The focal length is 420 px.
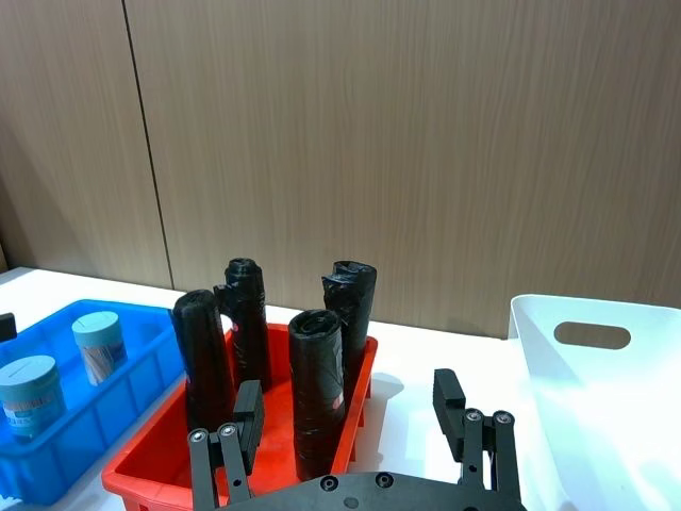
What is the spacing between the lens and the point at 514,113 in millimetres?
495

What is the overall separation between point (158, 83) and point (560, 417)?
0.70 m

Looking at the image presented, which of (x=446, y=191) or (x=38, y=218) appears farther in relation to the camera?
(x=38, y=218)

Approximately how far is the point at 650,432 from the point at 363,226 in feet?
1.33

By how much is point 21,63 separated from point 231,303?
0.60 meters

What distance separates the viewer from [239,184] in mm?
649

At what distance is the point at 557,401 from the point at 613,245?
203 mm

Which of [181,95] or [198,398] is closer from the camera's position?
[198,398]

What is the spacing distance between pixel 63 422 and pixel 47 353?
20.8 cm

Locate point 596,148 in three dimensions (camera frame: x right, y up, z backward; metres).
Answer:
(0.298, 0.124, -0.480)

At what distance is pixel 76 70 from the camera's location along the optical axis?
66.4 centimetres

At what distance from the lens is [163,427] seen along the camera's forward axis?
1.201 ft

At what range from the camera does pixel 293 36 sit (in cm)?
54.7

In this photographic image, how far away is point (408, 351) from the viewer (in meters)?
0.58

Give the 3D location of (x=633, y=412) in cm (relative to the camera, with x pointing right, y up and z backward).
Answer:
(32.2, -17.1, -45.3)

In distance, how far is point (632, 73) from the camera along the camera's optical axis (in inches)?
17.52

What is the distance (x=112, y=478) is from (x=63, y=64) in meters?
0.66

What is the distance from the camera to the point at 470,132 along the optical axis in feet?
1.70

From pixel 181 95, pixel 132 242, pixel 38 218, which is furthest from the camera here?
pixel 38 218

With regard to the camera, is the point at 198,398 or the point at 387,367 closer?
the point at 198,398

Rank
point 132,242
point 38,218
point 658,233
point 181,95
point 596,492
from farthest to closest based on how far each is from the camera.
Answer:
point 38,218 > point 132,242 > point 181,95 > point 658,233 > point 596,492

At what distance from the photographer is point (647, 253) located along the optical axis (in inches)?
19.75

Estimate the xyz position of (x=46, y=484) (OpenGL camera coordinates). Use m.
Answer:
(-0.247, -0.193, -0.351)
